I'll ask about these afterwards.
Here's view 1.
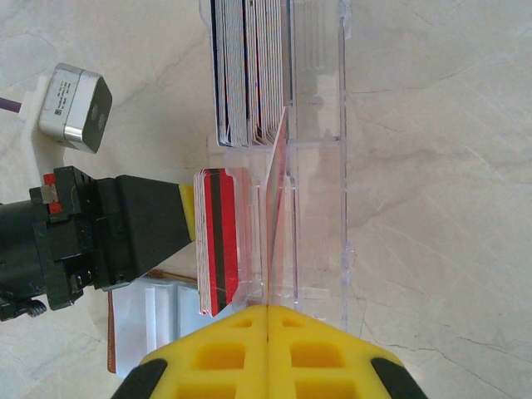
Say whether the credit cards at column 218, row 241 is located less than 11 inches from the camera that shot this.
yes
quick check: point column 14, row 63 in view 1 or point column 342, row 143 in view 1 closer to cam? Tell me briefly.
Point column 342, row 143 in view 1, it seems.
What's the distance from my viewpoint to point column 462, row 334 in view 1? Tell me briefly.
The depth is 7.7 inches.
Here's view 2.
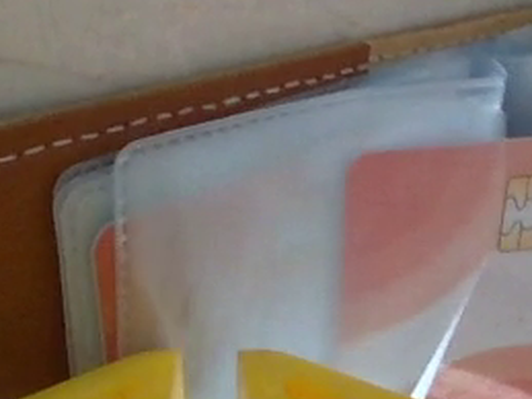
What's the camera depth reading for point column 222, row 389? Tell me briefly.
Estimated at 4.0 inches.
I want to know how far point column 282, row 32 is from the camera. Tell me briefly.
The depth is 3.8 inches.
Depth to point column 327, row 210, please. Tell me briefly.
Point column 327, row 210 sits about 4.0 inches away.
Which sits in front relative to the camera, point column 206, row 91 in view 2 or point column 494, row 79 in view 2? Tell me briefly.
Pretty sure it's point column 206, row 91 in view 2.
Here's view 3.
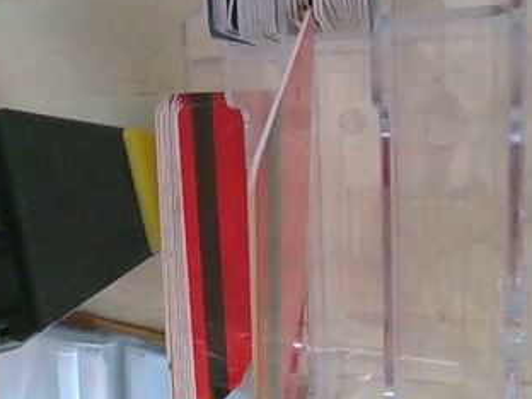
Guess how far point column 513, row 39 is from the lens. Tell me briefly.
Roughly 7.3 inches from the viewpoint.
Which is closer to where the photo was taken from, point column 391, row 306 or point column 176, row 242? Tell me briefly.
Point column 176, row 242 is closer.
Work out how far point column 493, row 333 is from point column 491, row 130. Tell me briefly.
The distance is about 2.4 inches.
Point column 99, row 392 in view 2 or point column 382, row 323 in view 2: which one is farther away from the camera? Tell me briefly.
It's point column 382, row 323 in view 2.
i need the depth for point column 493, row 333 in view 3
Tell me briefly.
Depth: 7.9 inches.
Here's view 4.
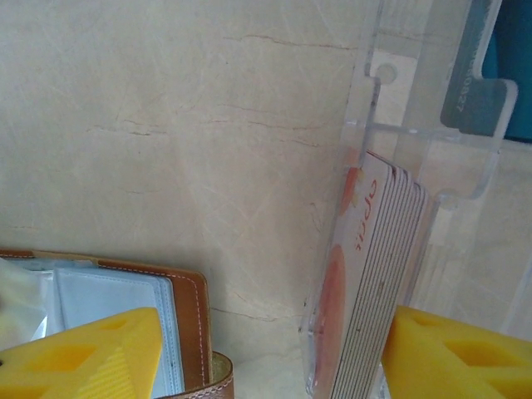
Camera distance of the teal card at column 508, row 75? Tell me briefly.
Looks like 4.1 inches.
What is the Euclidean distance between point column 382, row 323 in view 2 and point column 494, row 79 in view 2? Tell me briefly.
I'd say 1.4 inches.
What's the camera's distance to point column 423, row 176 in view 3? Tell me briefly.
Close to 8.0 inches.
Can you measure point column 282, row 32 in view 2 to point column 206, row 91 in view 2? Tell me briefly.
I'd say 0.5 inches.
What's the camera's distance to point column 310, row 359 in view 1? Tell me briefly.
Estimated at 2.8 inches.
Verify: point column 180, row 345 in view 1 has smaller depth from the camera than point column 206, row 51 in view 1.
yes
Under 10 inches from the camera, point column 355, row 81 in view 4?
yes
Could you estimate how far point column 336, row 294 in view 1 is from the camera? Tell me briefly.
I'd estimate 8.7 inches.
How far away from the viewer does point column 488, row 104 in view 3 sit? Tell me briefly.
Roughly 7.5 inches from the viewpoint.
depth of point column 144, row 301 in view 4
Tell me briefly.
The camera is 5.6 inches from point column 144, row 301 in view 4.
